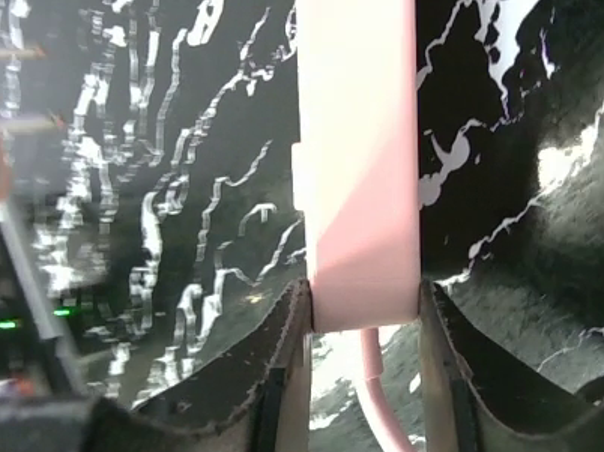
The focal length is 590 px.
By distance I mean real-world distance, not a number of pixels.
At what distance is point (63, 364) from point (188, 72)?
290 millimetres

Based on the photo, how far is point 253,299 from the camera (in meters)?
0.253

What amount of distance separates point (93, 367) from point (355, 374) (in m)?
0.308

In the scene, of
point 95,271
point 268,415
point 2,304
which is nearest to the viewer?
point 268,415

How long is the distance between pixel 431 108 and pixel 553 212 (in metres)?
0.047

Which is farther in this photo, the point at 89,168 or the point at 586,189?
the point at 89,168

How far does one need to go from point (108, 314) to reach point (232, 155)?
181mm

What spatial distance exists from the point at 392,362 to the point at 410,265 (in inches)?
2.66

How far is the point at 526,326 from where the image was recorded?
0.152 meters

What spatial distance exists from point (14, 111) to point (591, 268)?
45.0cm

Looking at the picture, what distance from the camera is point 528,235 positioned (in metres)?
0.148

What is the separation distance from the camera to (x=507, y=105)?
147mm

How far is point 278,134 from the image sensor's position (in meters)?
0.223

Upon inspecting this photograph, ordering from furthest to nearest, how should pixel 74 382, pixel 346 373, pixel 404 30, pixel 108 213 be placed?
pixel 74 382, pixel 108 213, pixel 346 373, pixel 404 30

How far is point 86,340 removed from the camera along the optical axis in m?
0.420

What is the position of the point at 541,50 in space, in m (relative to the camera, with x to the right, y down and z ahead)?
(0.059, -0.043, 0.137)

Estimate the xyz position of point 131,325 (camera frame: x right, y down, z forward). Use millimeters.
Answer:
(-98, 58, 357)

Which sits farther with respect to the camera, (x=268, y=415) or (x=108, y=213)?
(x=108, y=213)

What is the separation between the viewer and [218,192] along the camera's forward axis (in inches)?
10.30

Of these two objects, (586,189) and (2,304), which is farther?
(2,304)

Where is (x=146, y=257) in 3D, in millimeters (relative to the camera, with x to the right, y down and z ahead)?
(-82, 17, 327)

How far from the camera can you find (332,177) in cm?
13.1

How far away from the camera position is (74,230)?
407 millimetres
